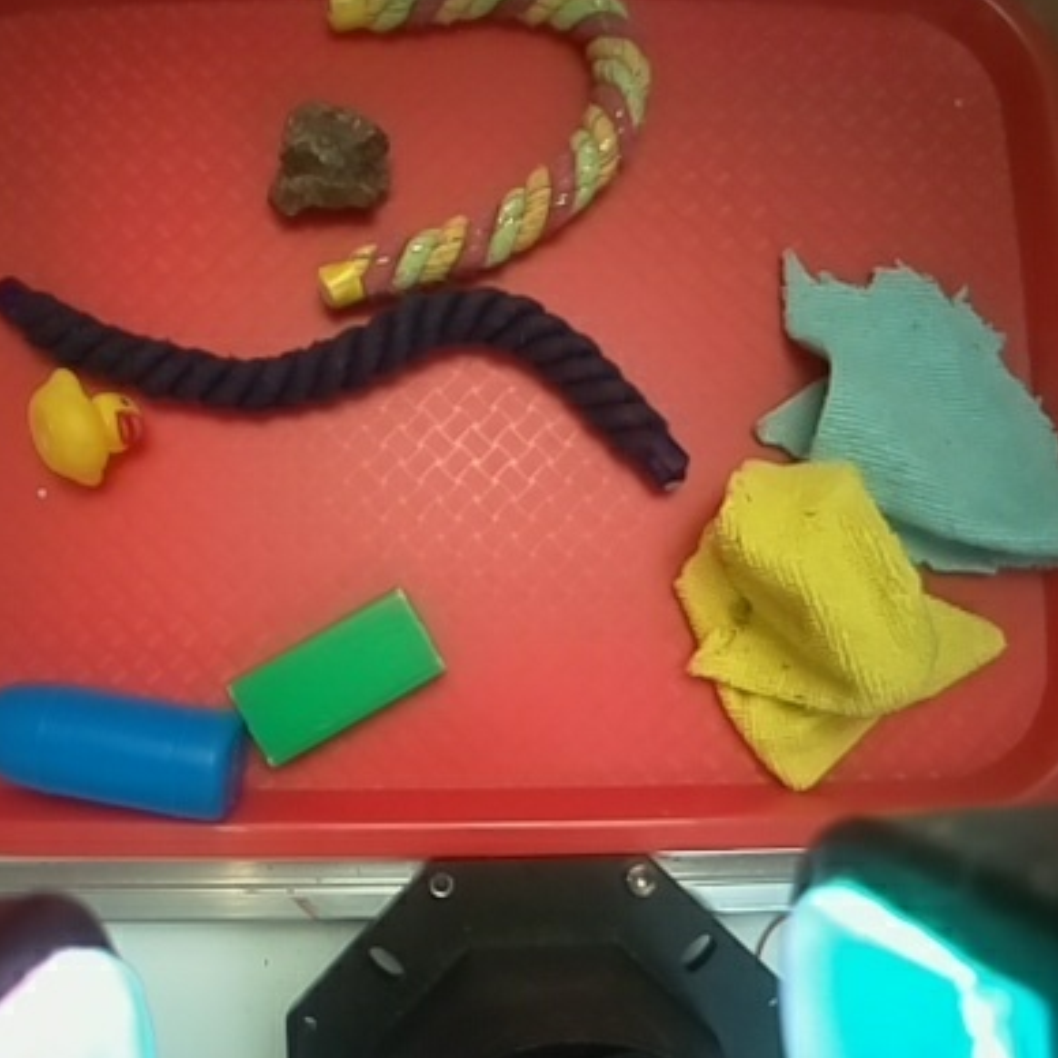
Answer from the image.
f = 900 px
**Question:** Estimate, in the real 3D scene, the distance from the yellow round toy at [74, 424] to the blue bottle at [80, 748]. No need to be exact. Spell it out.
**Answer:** ninety-five millimetres

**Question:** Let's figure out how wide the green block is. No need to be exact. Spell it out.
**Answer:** twenty-eight millimetres

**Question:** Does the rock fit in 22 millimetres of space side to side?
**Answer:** no

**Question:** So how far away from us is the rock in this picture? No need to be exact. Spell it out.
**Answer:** two hundred seventy-four millimetres

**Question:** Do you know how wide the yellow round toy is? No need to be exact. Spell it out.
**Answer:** thirty millimetres

